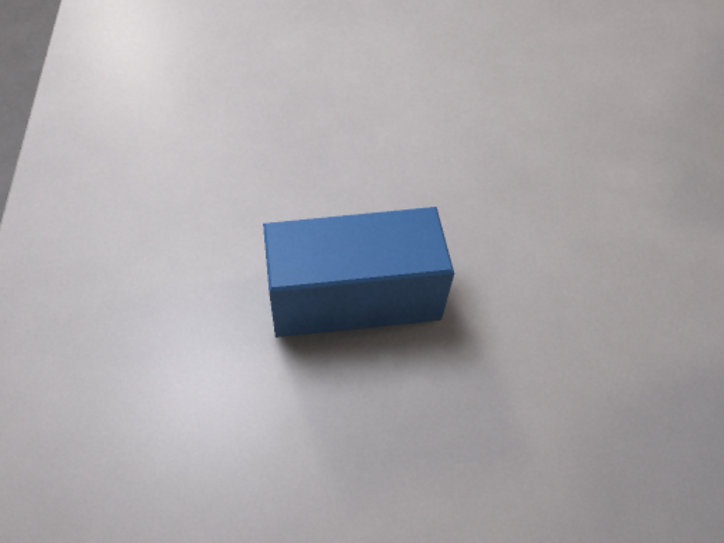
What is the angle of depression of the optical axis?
55°

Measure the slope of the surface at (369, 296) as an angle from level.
90°

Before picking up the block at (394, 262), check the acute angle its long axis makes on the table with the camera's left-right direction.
9°

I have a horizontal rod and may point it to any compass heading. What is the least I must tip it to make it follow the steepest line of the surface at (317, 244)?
0°

